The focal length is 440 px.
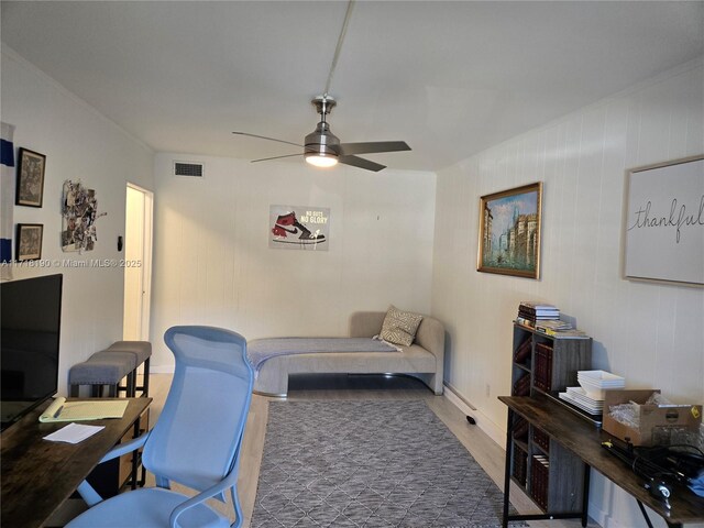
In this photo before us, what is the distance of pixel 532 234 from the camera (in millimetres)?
3428

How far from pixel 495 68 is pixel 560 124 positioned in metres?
1.09

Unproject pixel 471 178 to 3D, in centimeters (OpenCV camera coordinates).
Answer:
(124, -89, 460)

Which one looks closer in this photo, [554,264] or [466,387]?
[554,264]

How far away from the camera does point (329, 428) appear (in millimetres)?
3871

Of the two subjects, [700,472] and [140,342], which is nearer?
[700,472]

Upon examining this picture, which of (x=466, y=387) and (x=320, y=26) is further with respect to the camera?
(x=466, y=387)

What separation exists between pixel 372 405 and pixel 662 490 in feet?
10.2

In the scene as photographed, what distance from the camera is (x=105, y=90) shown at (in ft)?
9.75

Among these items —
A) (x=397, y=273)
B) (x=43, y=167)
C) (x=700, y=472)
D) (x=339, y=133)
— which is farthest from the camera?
(x=397, y=273)

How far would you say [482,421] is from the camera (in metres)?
4.04

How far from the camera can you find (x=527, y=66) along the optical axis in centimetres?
228

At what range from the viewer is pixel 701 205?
205cm

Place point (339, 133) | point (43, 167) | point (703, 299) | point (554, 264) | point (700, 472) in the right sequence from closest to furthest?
point (700, 472)
point (703, 299)
point (43, 167)
point (554, 264)
point (339, 133)

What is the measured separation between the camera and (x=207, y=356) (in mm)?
1893

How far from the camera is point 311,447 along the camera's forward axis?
137 inches

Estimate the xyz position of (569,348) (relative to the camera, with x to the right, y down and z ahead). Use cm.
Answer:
(132, 51, 269)

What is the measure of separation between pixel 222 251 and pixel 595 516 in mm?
4355

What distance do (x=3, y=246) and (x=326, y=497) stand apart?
231 cm

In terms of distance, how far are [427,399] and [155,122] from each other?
12.4 ft

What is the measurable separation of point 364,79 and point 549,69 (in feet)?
3.26

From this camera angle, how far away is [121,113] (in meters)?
3.52

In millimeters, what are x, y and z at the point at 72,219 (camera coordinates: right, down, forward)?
(-1973, -314, 3113)
